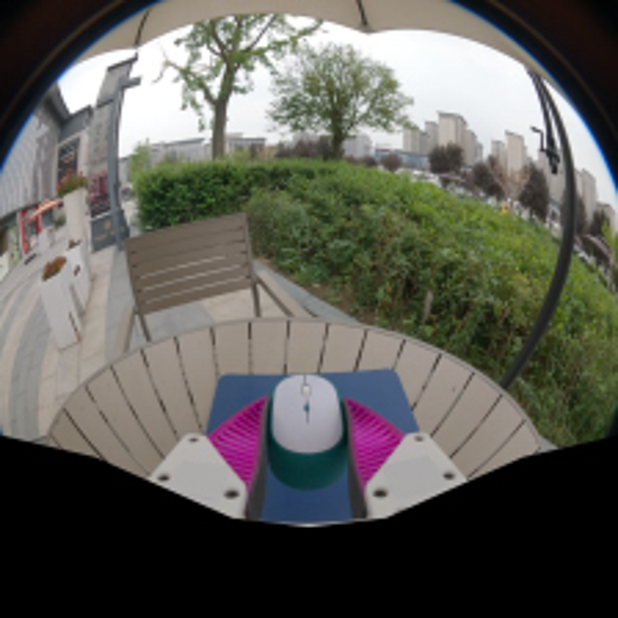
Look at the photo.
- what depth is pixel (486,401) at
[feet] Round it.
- 1 ft
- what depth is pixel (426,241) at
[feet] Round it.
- 5 ft
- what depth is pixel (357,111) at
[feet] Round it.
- 12 ft
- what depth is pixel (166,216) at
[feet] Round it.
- 8 ft
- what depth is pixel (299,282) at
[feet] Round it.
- 7 ft
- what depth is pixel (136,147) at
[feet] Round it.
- 9 ft
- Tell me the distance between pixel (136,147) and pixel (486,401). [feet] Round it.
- 18 ft
